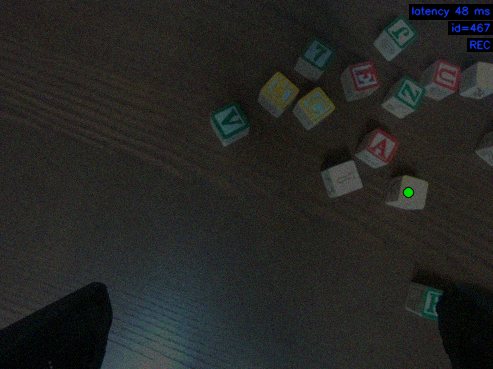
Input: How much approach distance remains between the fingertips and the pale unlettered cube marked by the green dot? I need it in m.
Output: About 0.240m along the axis.
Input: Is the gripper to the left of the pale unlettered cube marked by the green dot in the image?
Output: yes
